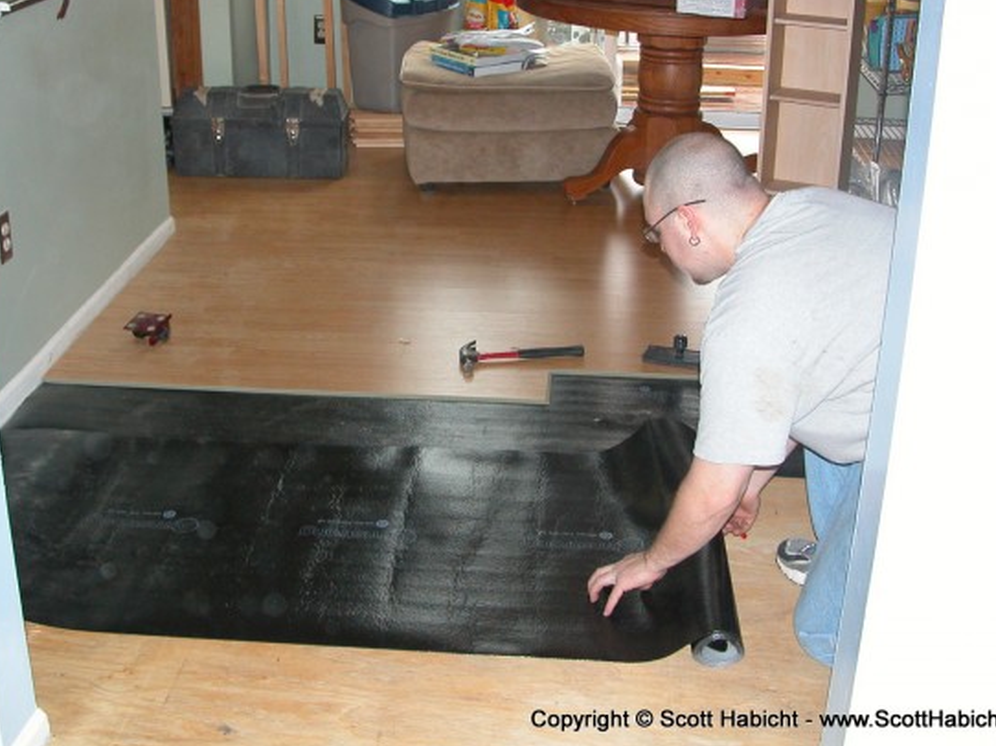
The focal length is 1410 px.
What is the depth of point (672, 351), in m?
3.984
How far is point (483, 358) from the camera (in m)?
3.996
